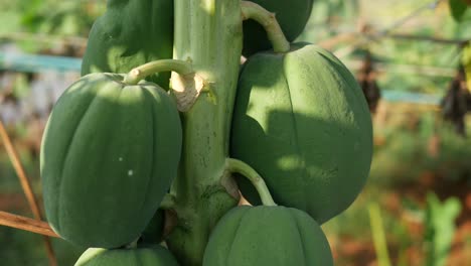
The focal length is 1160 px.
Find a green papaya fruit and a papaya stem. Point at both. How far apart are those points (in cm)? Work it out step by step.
Green papaya fruit: at (303, 130), depth ≈ 118.1 cm
Papaya stem: at (157, 69), depth ≈ 113.1 cm
Difference in the image plane ≈ 15.8 cm
Depth difference = 118.1 - 113.1 = 5.0 cm
Straight-line distance = √(difference in the image plane² + depth difference²) = √(15.8² + 5.0²) = 16.6 cm
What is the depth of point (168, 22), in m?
1.217
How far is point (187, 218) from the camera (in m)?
1.195
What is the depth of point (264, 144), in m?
1.190
